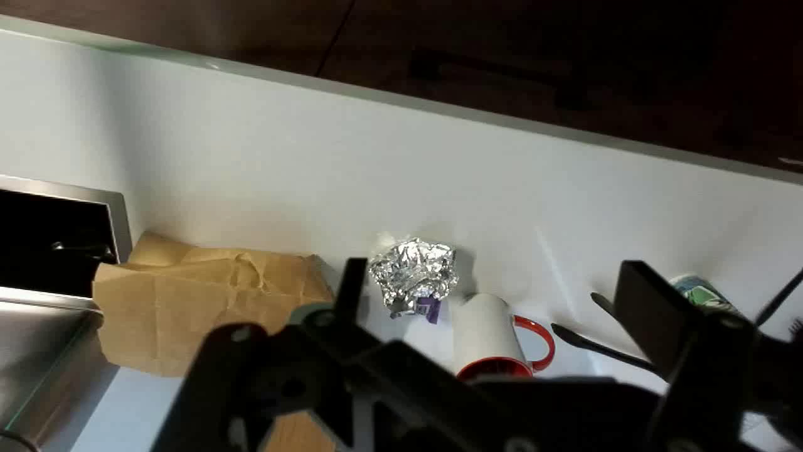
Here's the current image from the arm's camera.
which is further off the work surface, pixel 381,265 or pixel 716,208 pixel 381,265
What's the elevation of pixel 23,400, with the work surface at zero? 127 millimetres
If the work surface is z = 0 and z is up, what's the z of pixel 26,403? 130 millimetres
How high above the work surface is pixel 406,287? 29 millimetres
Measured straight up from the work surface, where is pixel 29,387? 112 millimetres
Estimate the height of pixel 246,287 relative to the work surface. 73 millimetres
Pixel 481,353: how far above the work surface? 99 millimetres
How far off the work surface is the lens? 427 millimetres
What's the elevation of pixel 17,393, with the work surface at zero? 122 millimetres
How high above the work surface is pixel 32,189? 0 millimetres
